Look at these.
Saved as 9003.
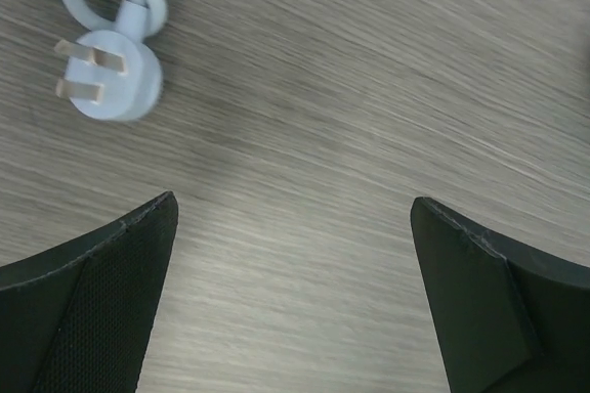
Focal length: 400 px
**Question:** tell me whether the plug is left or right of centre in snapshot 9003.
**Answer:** left

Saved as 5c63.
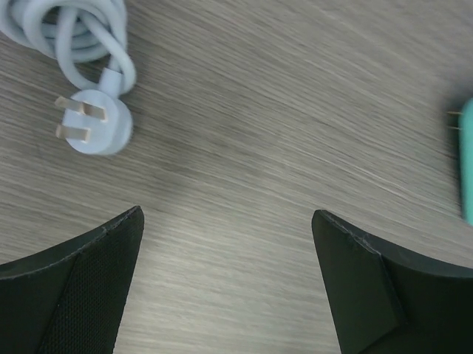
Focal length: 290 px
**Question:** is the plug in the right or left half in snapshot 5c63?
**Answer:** left

